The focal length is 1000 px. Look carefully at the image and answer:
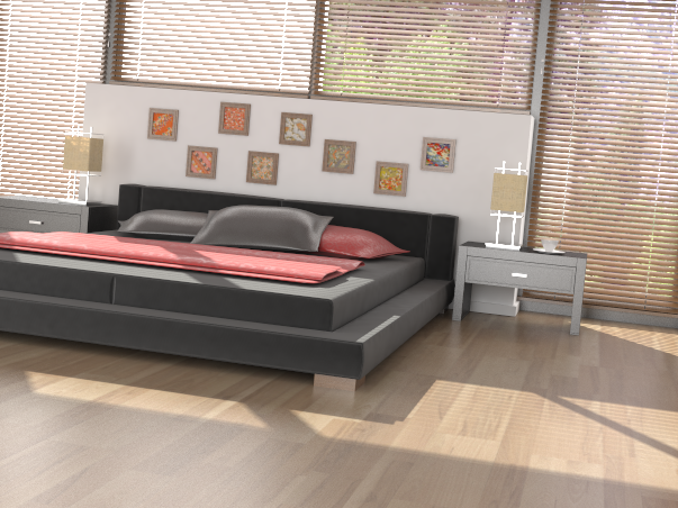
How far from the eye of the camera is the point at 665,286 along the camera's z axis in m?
5.99

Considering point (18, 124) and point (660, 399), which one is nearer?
point (660, 399)

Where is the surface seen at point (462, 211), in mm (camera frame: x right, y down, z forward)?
(745, -254, 5983)

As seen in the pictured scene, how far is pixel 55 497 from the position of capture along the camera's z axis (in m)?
2.39

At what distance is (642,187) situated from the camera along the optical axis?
5.97 metres

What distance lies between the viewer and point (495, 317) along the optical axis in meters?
5.84

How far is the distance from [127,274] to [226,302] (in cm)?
44

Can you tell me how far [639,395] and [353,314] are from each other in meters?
1.21

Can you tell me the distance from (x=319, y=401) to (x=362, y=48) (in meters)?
3.45

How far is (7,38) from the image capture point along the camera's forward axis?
6992mm

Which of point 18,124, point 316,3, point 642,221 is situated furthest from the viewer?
point 18,124

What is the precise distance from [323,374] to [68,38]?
4.11m

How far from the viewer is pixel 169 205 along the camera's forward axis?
6.26 m

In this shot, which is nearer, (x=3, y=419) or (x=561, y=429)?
(x=3, y=419)

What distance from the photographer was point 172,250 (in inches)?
183

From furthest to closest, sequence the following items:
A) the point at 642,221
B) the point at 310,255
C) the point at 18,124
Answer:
the point at 18,124, the point at 642,221, the point at 310,255

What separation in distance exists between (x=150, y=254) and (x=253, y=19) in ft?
8.50

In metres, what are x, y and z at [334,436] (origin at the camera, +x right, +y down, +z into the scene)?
(-0.01, 0.56, 3.09)

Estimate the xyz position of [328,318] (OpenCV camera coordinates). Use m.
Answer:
(-0.04, 0.25, 3.84)

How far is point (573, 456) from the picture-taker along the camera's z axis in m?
3.08

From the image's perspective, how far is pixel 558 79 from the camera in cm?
607

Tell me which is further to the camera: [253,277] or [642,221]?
[642,221]

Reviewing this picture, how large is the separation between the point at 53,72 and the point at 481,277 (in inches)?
134
